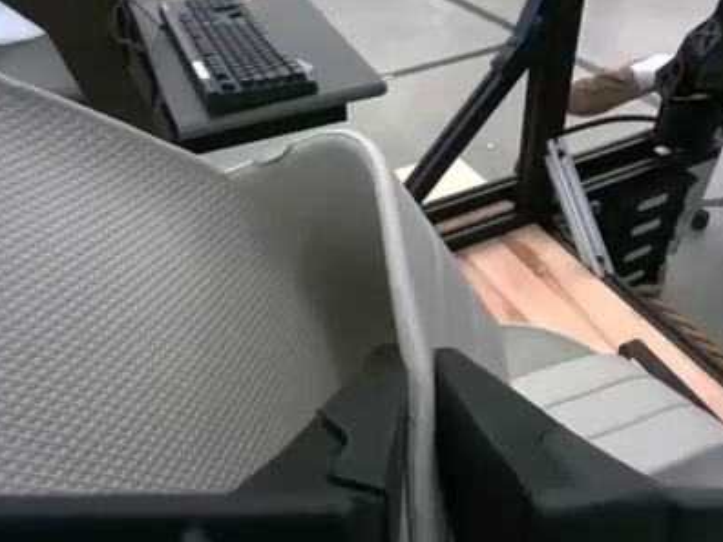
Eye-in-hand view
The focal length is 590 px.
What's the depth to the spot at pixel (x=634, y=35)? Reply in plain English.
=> It's about 115.3 inches away.
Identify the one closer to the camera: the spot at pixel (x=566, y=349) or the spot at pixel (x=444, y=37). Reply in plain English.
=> Closer: the spot at pixel (x=566, y=349)
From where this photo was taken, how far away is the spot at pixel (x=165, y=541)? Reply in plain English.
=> 1.4 inches or so.
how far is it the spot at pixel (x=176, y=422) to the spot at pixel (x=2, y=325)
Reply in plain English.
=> Somewhere around 1.6 inches.
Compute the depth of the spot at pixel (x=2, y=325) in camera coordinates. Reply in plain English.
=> About 4.3 inches.
